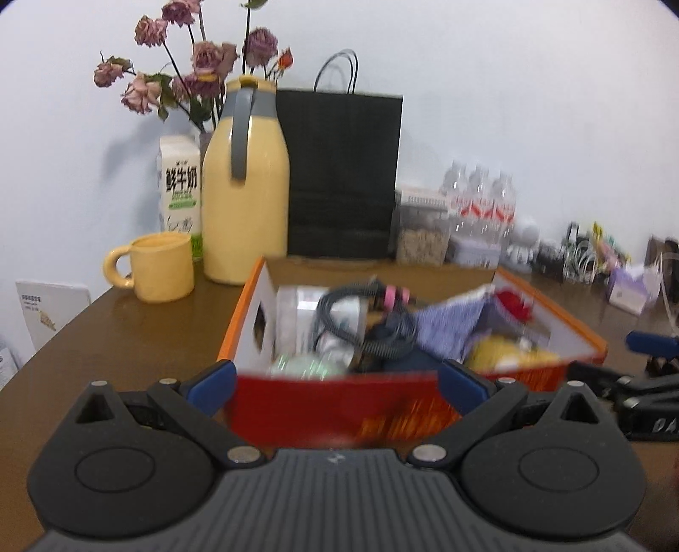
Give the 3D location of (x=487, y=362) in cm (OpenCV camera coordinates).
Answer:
(12.1, 6.4, 23.0)

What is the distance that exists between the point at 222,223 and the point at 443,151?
505mm

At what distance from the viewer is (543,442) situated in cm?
5.4

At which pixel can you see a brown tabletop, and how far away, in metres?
(127, 331), 0.311 metres

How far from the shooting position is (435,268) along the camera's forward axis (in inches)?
15.85

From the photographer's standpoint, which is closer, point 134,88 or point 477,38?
point 134,88

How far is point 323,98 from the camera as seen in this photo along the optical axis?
508 mm

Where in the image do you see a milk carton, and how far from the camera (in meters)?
(180, 191), 0.489 meters

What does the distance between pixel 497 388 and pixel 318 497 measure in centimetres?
7.6

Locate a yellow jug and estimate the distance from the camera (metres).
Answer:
(246, 187), 0.412 metres

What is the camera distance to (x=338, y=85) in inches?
22.97

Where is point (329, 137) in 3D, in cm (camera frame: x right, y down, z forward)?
(-1.5, -26.4, 53.2)

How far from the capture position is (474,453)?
5.6cm

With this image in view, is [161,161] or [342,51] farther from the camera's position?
[342,51]

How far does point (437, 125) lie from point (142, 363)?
70.1 cm

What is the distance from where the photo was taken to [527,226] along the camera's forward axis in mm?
650

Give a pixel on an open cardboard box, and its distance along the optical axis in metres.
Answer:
[331, 408], 0.182 metres

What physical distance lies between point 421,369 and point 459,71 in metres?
0.69

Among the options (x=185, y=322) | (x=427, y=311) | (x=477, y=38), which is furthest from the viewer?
(x=477, y=38)

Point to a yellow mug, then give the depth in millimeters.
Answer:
(159,266), 370 millimeters

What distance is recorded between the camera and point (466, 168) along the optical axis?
0.63 metres

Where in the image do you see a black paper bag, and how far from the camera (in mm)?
(344,174), 554 mm

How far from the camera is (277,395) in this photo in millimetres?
174
